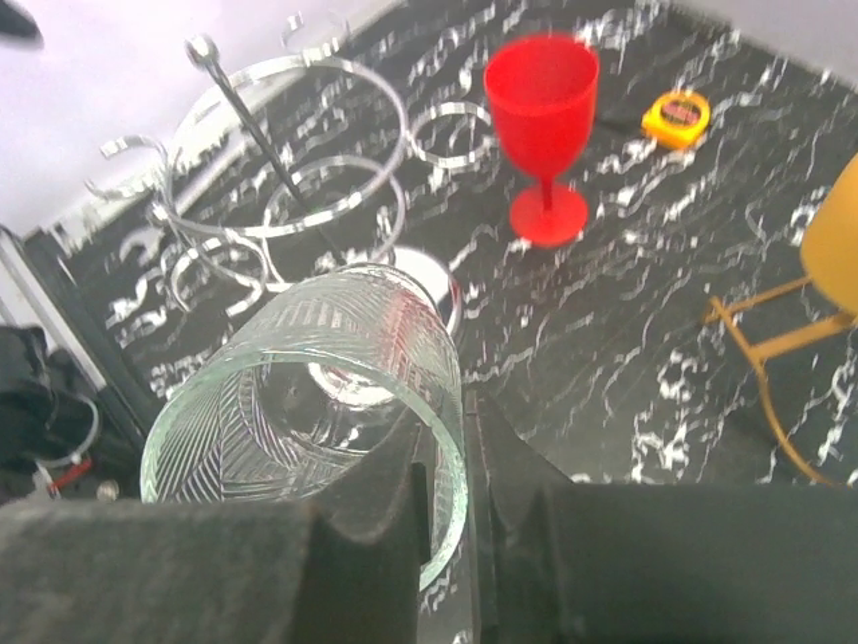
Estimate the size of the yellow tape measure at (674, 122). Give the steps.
Real size: about 6.3 cm
Endpoints: (658, 140), (699, 95)
Apparent size = sqrt((699 - 658)^2 + (140 - 95)^2) = 61 px
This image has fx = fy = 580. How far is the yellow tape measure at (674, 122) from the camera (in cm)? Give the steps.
Depth = focal length * real size / apparent size = 580 * 6.3 / 61 = 59.9 cm
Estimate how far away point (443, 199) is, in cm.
59.6
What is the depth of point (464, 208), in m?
0.59
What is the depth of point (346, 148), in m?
0.65
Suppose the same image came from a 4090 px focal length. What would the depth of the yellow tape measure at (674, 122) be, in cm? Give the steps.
Depth = focal length * real size / apparent size = 4090 * 6.3 / 61 = 422.4 cm
